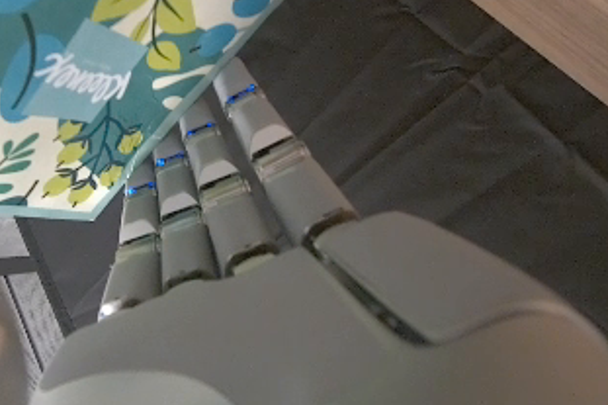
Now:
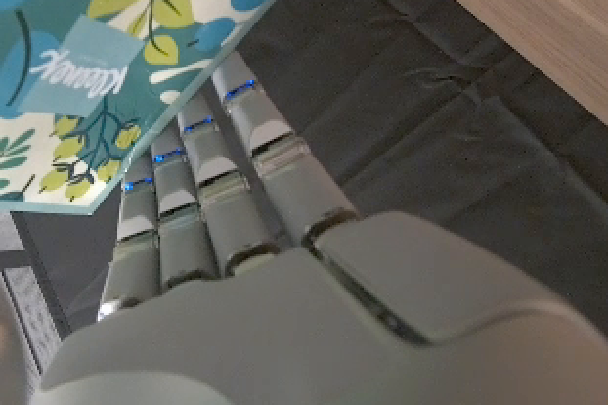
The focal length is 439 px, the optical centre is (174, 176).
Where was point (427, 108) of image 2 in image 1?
[431, 99]
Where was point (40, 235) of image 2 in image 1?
[43, 240]
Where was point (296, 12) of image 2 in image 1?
[298, 9]
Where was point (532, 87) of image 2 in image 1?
[538, 74]
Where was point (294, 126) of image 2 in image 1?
[294, 128]
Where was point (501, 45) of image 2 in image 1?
[505, 34]
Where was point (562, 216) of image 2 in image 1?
[571, 203]
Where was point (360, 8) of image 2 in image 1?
[362, 2]
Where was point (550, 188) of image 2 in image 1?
[558, 176]
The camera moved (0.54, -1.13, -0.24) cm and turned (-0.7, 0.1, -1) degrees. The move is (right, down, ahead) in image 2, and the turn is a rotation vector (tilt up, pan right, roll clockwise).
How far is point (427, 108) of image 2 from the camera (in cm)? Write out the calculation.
In image 1: (431, 99)
Lens distortion: small, but non-square pixels can throw off triangulation
Depth: about 55.6 cm
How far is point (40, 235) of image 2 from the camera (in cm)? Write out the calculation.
In image 1: (43, 240)
Lens distortion: small
Without the rotation = (43, 240) rotated by (0.7, -0.1, 1) degrees = (41, 232)
Disparity in y = 232 - 235 = -3 px, too small to triangulate
Depth: about 92.2 cm
